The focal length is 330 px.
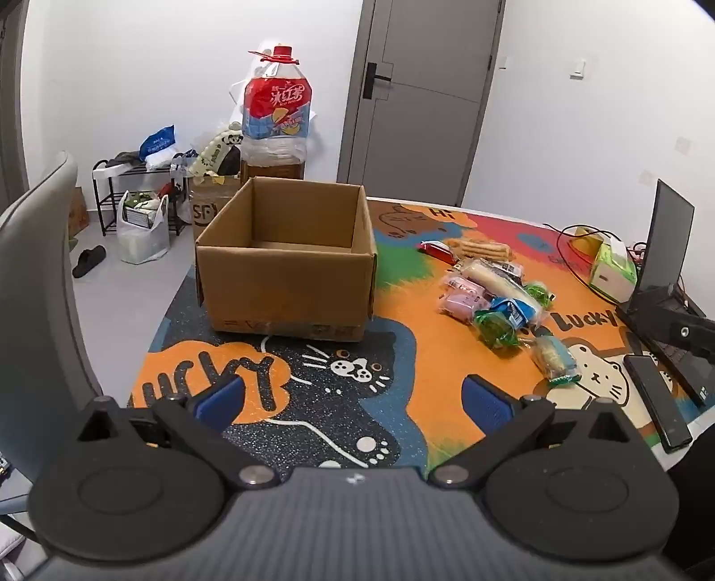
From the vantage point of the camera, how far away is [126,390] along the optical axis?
0.976 metres

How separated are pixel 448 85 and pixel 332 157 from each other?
0.859 m

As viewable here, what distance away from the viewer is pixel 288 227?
0.449m

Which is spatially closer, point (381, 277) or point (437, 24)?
point (381, 277)

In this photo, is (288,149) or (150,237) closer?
(288,149)

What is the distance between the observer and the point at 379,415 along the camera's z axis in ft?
0.866

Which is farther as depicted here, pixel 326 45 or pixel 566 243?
pixel 326 45

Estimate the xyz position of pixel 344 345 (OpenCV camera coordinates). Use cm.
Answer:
(-1.0, 4.6, 32.5)

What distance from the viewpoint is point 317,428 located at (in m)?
0.246

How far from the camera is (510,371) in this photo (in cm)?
32.4

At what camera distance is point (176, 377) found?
259mm

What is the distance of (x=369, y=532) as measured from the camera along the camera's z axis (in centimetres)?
4.4

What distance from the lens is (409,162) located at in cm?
195.9

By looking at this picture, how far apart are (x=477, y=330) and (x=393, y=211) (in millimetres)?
345

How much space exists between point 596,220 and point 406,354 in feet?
3.837

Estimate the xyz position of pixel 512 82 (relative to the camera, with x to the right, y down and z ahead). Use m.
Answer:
(0.888, -1.217, 1.425)

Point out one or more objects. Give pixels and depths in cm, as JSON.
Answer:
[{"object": "cartoon-printed table mat", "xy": [339, 402], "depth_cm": 27.0}]

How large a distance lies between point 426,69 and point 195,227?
1.634 meters
